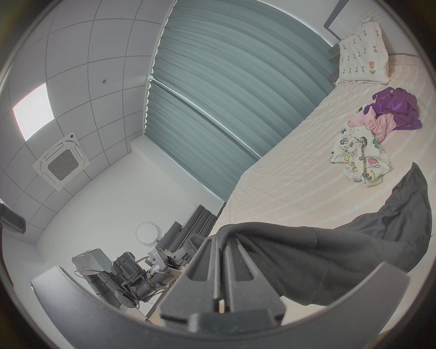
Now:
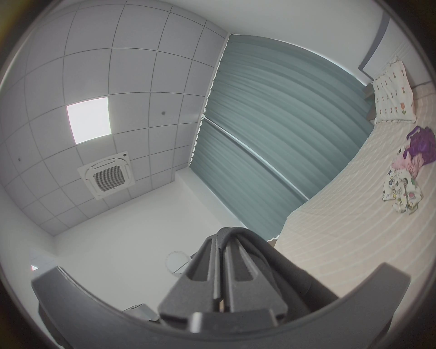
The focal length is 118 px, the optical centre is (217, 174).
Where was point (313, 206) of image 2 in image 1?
[261, 164]
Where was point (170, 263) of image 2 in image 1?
[141, 235]
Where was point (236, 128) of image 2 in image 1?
[185, 87]
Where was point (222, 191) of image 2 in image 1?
[179, 156]
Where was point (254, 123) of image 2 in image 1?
[203, 80]
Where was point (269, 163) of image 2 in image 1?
[220, 123]
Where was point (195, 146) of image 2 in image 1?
[146, 112]
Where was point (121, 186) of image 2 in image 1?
[77, 169]
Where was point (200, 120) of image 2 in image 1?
[148, 82]
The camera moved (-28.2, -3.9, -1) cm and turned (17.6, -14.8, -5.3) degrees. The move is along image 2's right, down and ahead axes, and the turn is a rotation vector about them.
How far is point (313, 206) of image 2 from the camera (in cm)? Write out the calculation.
Same point in image 1: (261, 164)
Lens distortion: too large to triangulate
Estimated depth ≈ 107.0 cm
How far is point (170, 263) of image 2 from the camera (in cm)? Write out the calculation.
Same point in image 1: (141, 235)
Lens distortion: too large to triangulate
Estimated depth ≈ 193.7 cm
